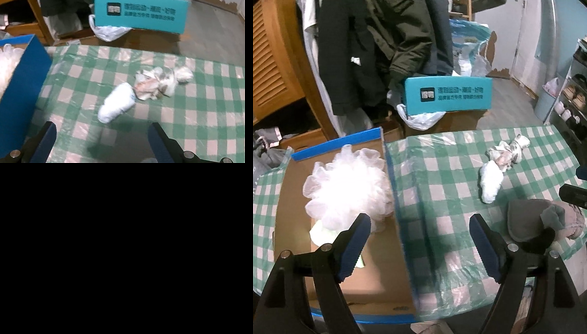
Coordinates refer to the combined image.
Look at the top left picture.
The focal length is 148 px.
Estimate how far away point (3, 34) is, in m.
0.877
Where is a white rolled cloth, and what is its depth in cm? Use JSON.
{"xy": [116, 102], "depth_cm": 29.3}
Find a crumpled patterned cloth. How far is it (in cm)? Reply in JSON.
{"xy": [158, 82], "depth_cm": 30.3}
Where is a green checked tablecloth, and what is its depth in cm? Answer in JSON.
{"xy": [216, 123], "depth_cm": 26.6}
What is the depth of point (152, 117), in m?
0.307
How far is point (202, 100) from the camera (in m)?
0.300
